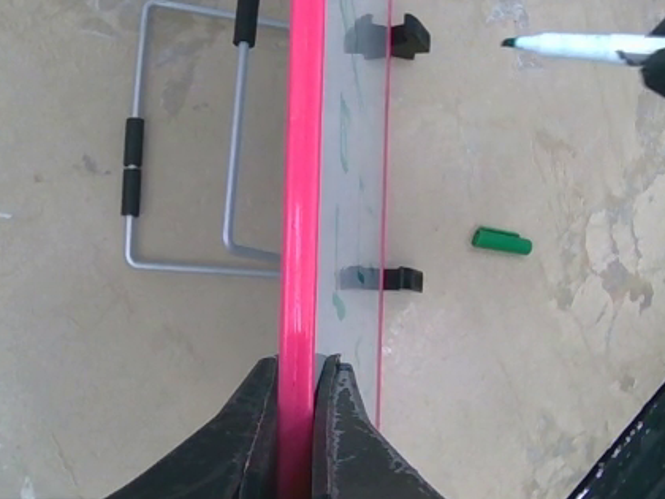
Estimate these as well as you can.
Q: What's the distance from my viewpoint to the surface at x=447, y=151 (centimetres)? Return JSON.
A: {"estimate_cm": 44.9}
Q: Which is the closer of the two, the surface at x=648, y=423 or the surface at x=276, y=208? Return JSON.
A: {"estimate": "surface at x=276, y=208"}
Q: What is the distance between the camera and the surface at x=512, y=102 (centimetres)? Return JSON.
A: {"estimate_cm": 46.6}
Q: what is distance of the surface at x=407, y=330 to the camera
Use centimetres. Return JSON.
A: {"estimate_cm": 43.5}
Q: please estimate depth for the surface at x=380, y=365
Use centimetres. Return JSON.
A: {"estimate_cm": 42.7}
Q: Say the depth of the surface at x=496, y=111. Use centimetres. Return JSON.
A: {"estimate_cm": 46.2}
Q: Roughly how far is the surface at x=496, y=111 from the surface at x=380, y=365 in the actual scene (centimetres)? Return JSON.
A: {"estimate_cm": 18.8}
